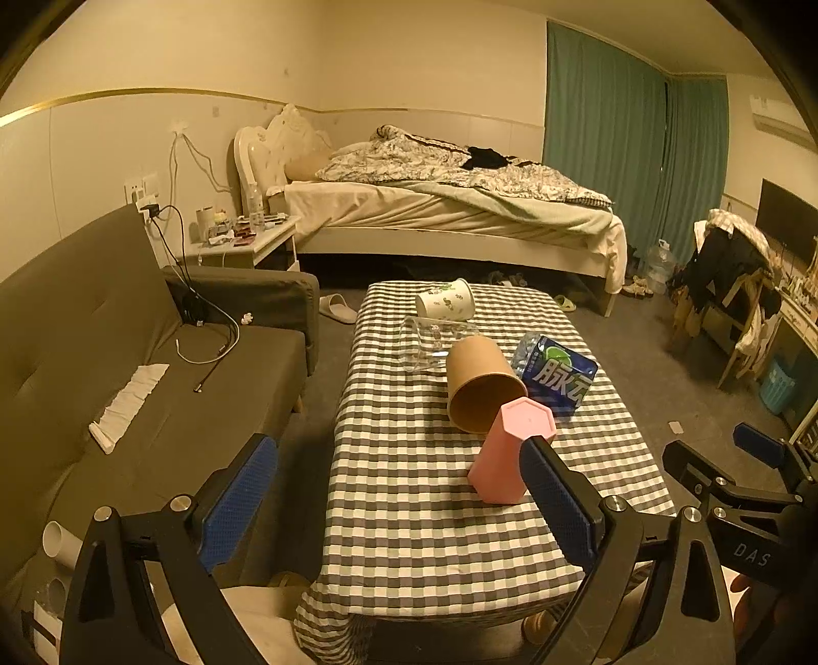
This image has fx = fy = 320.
[request] If a depth cutoff kept only the closer of the pink hexagonal cup near [521, 419] and the brown paper cup near [475, 393], would the pink hexagonal cup near [521, 419] be cut out?
[reply] no
[request] Is it true that the pink hexagonal cup near [521, 419] is closer to the camera than the white printed paper cup near [450, 301]?
[reply] yes
